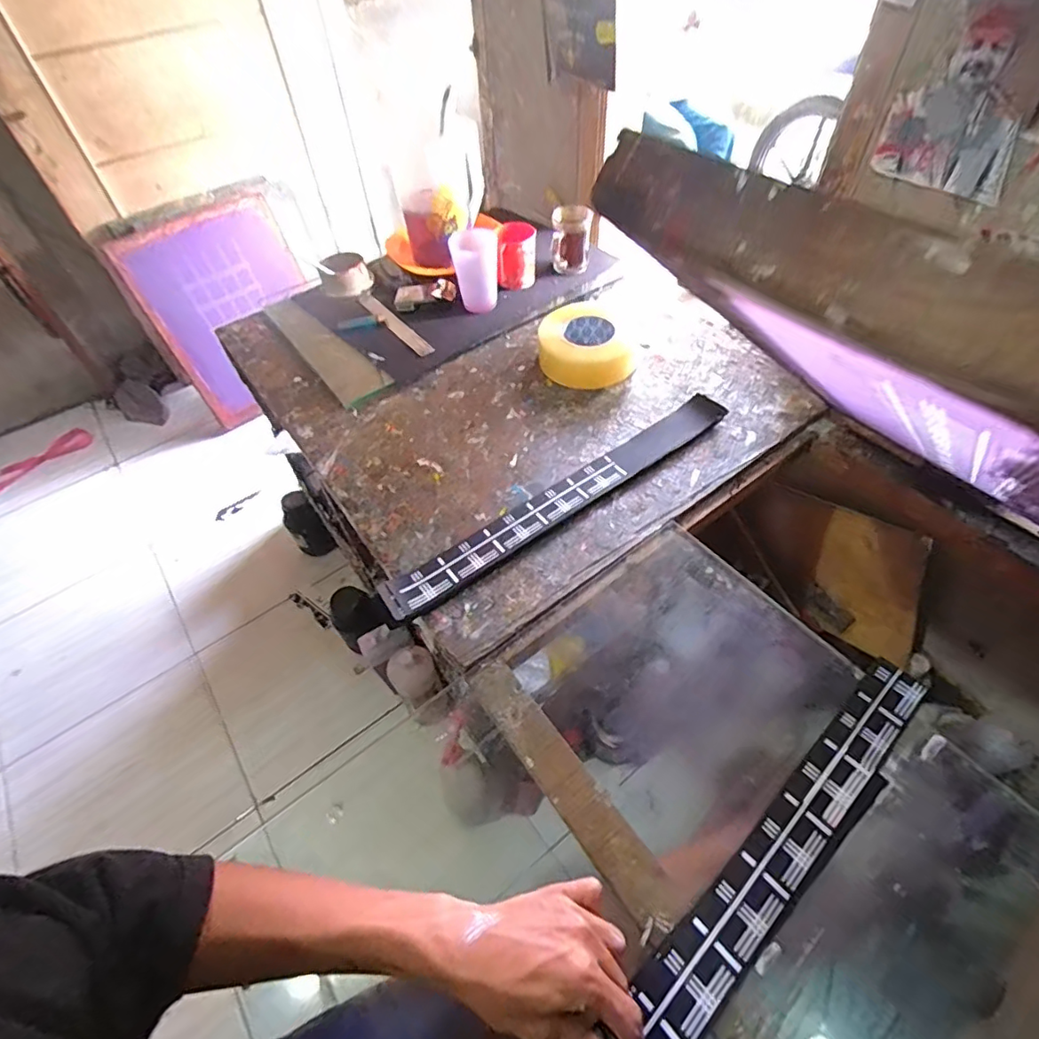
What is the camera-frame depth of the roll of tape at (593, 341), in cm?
81.1
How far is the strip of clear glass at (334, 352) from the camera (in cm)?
89.3
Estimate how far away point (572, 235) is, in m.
0.91
